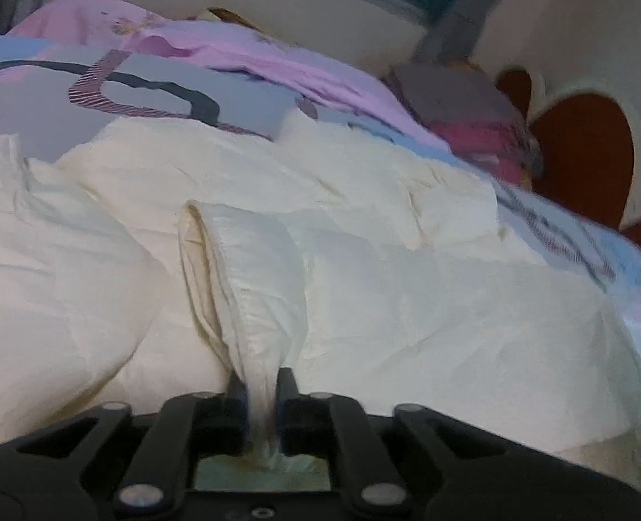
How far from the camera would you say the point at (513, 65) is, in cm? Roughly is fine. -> 182
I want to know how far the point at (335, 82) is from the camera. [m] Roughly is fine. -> 0.67
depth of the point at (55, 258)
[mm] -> 158
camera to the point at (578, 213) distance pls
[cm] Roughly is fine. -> 140
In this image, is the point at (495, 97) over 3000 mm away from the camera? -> No
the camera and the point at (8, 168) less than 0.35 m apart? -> Yes
